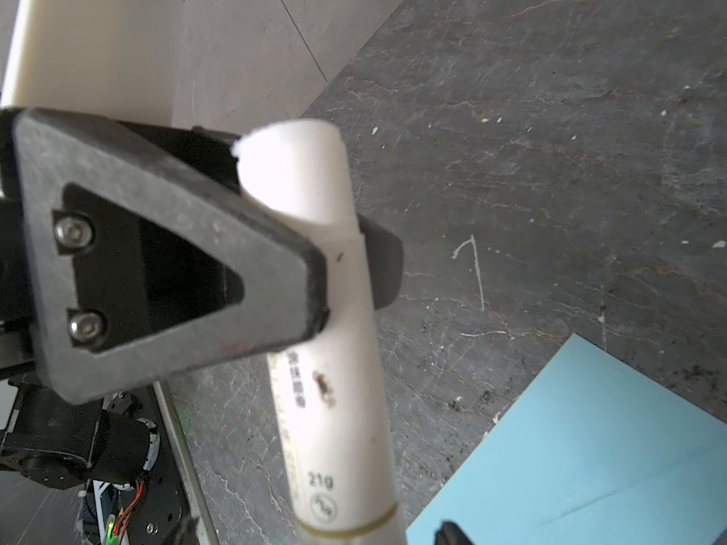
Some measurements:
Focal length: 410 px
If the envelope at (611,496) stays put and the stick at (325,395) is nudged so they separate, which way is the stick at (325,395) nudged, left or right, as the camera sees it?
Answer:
left
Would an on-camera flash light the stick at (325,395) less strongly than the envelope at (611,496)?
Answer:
no
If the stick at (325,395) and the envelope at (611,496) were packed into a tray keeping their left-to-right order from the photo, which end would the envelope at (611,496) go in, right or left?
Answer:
right
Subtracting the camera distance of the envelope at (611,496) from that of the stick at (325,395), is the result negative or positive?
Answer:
negative
